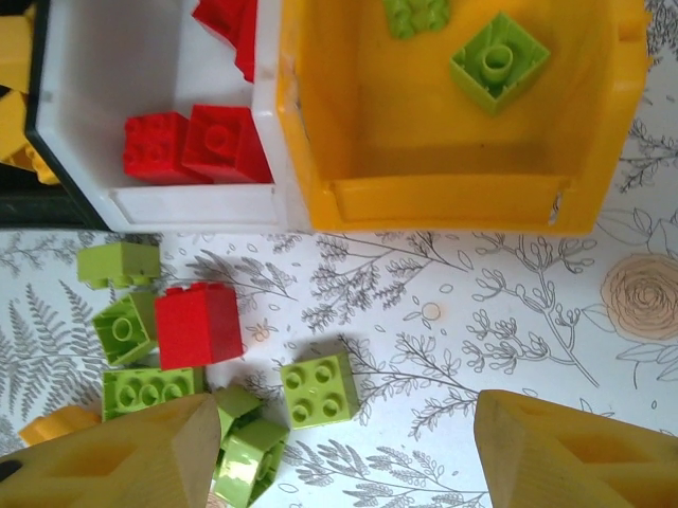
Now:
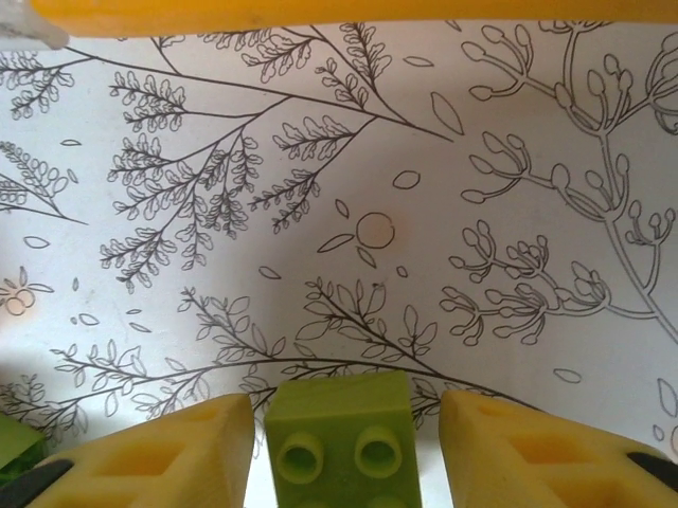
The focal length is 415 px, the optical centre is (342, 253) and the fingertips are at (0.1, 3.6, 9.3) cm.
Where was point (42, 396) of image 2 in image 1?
[264, 382]
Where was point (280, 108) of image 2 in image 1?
[389, 254]
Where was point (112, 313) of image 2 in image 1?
[303, 343]
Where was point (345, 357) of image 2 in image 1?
[414, 373]
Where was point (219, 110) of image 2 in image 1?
[362, 253]
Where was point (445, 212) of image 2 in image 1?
[464, 304]
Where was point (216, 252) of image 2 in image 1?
[356, 317]
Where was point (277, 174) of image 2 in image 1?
[386, 282]
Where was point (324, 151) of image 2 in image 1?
[408, 274]
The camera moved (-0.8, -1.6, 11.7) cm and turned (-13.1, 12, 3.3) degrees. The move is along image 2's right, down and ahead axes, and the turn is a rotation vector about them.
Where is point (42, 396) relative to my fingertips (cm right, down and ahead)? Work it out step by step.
In image 1: (264, 382)
Lens distortion: small
Corrected for the turn = (264, 382) rotated by (13.1, -12, -3.3) degrees = (180, 294)
Shift in x = 180 − 42 = 138 px
Pixels from centre = 180 − 342 = -162 px
Depth = (focal length × move right − pixels from centre × move ahead) ÷ shift = (415 × (-0.8) − (-162) × 11.7) ÷ 138 = (-332 − (-1895.4)) ÷ 138 = 1563.4 ÷ 138 = 11.3 cm
Right of the camera = (x − centre x) × depth ÷ focal length = (42 − 342) × 11.3 ÷ 415 = -8.2 cm
Down from the camera = (y − centre y) × depth ÷ focal length = (396 − 253) × 11.3 ÷ 415 = 3.9 cm
Offset = (right, down, depth) − fingertips = (-8.2, 3.9, 11.3) − (0.1, 3.6, 9.3) = (-8.3, 0.3, 2.0) cm
If I closed now, would that point be between the fingertips? no
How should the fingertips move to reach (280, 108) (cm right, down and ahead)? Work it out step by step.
In image 1: (389, 254)
Lens distortion: small
Corrected for the turn = (389, 254) rotated by (13.1, -12, -3.3) degrees = (299, 157)
Shift in y = 157 − 108 = 49 px
Pixels from centre = 157 − 253 = -96 px
Depth = (focal length × move down − pixels from centre × move ahead) ÷ shift = (415 × (-1.6) − (-96) × 11.7) ÷ 49 = (-664 − (-1123.2)) ÷ 49 = 459.2 ÷ 49 = 9.4 cm
Right of the camera = (x − centre x) × depth ÷ focal length = (280 − 342) × 9.4 ÷ 415 = -1.4 cm
Down from the camera = (y − centre y) × depth ÷ focal length = (108 − 253) × 9.4 ÷ 415 = -3.3 cm
Offset = (right, down, depth) − fingertips = (-1.4, -3.3, 9.4) − (0.1, 3.6, 9.3) = (-1.5, -6.9, 0.1) cm
If I closed now, would that point be between the fingertips? no
